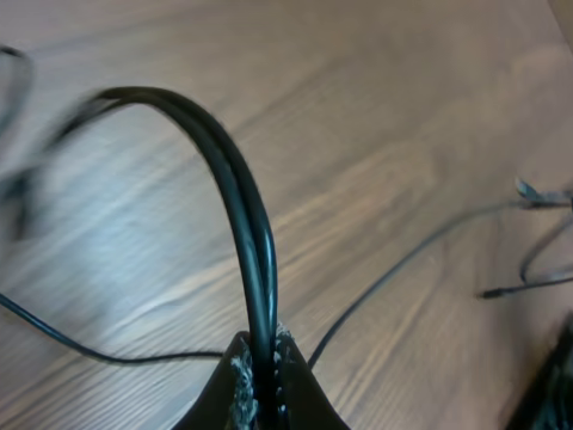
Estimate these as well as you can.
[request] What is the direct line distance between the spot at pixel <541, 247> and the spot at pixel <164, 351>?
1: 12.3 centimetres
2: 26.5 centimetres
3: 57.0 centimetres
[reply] 3
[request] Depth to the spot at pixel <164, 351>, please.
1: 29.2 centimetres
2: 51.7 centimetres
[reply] 1
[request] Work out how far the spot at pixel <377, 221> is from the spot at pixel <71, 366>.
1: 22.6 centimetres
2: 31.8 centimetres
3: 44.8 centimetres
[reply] 2
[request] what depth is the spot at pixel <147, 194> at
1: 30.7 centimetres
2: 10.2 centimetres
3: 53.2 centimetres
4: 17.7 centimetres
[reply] 1
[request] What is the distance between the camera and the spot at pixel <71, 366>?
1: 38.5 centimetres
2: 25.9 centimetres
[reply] 2
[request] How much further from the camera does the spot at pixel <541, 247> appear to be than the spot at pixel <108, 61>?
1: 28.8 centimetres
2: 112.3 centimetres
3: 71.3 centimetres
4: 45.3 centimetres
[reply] 1
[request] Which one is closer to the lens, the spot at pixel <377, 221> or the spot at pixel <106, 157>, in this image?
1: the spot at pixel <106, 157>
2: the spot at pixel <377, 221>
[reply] 1
